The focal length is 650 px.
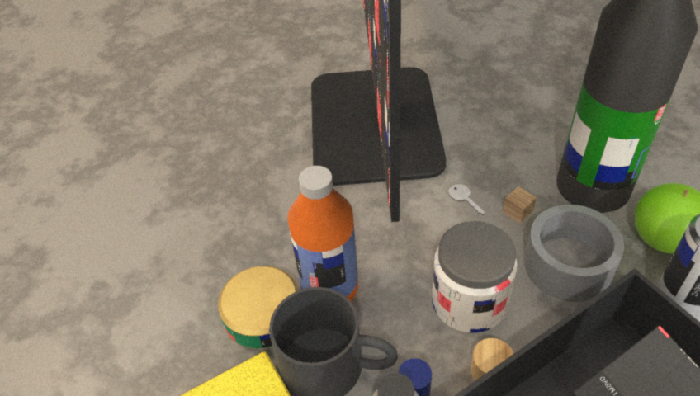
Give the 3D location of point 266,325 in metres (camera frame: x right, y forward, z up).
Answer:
(-0.084, 0.652, -0.127)

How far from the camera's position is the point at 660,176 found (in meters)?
0.80

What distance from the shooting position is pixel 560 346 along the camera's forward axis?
2.060ft

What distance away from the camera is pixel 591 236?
72.5 centimetres

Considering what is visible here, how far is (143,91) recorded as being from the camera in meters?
0.97

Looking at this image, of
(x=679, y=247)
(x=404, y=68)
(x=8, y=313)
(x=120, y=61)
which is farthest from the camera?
(x=120, y=61)

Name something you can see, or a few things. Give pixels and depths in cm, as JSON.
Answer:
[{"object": "jar", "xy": [473, 276], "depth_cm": 60.7}, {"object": "can", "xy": [253, 304], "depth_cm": 67.0}, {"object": "mug", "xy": [319, 338], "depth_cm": 67.4}, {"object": "monitor", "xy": [357, 118], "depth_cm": 88.8}]

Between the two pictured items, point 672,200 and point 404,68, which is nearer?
point 672,200

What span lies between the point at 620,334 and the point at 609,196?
167mm

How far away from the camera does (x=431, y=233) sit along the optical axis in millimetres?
762

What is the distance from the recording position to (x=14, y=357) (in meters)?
0.68

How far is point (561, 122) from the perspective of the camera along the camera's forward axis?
2.874ft

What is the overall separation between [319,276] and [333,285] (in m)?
0.02

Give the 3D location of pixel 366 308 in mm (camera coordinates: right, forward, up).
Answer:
(18, 700, -118)

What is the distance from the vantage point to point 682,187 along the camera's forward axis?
27.44 inches

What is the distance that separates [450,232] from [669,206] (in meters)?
0.24

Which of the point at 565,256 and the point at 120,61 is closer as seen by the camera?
the point at 565,256

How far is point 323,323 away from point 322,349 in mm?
26
